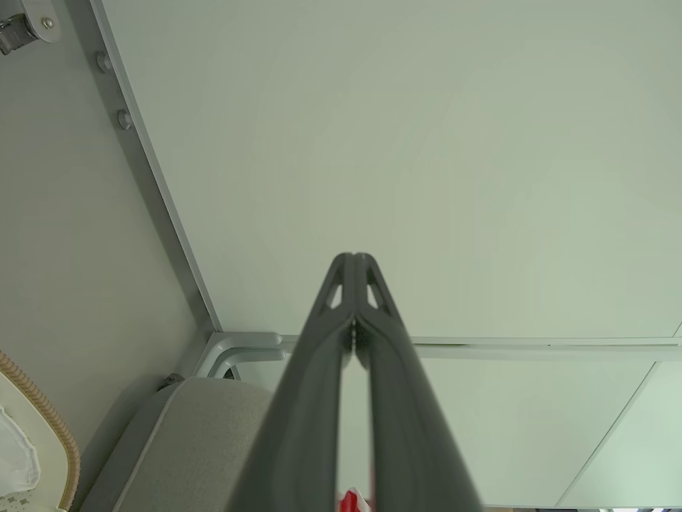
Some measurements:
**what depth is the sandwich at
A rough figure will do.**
No sandwich in view, so I can't say.

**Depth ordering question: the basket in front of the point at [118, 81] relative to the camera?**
yes

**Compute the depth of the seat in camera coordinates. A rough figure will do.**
About 58 cm from the camera.

